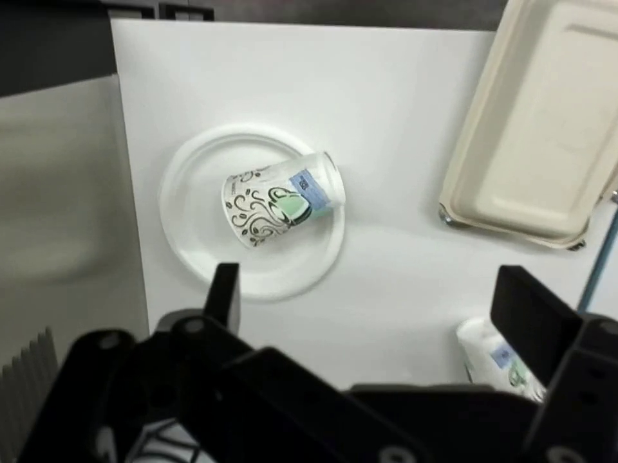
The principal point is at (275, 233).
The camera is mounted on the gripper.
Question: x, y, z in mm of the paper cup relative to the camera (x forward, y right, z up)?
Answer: [522, 11, 44]

